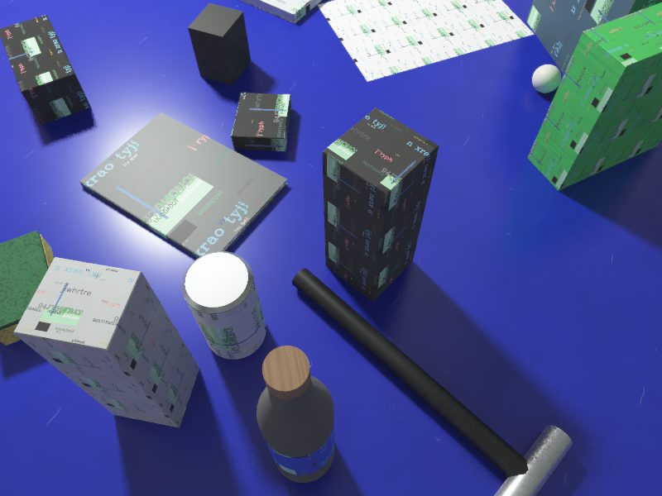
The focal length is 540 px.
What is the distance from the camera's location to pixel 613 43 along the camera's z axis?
0.562m

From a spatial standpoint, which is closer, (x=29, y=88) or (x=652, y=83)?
(x=652, y=83)

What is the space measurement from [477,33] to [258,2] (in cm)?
37.0

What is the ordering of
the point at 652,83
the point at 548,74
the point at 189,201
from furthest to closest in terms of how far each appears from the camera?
1. the point at 548,74
2. the point at 189,201
3. the point at 652,83

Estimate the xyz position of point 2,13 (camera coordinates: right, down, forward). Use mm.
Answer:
(-558, -399, 925)

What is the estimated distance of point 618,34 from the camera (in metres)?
0.570

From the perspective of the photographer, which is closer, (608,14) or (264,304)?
(264,304)

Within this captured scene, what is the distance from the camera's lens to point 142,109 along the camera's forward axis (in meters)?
0.797

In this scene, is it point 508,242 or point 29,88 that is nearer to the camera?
point 508,242

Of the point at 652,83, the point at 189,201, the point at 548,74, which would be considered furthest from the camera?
the point at 548,74

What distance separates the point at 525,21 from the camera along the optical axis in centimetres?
90.2

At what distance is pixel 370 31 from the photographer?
0.890 meters

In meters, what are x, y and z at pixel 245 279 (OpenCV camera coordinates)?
(-0.079, 0.029, 0.502)

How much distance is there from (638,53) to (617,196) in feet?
0.685

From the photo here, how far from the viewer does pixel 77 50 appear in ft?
2.856

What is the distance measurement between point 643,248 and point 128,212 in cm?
63.7

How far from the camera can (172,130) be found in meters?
0.760

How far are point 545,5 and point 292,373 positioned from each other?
0.763 m

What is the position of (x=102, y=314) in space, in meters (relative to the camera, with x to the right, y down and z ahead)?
(-0.164, 0.048, 0.390)

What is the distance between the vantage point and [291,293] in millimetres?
631

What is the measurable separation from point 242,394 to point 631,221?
1.704ft

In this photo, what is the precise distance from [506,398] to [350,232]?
0.237m

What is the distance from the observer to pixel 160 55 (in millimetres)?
862
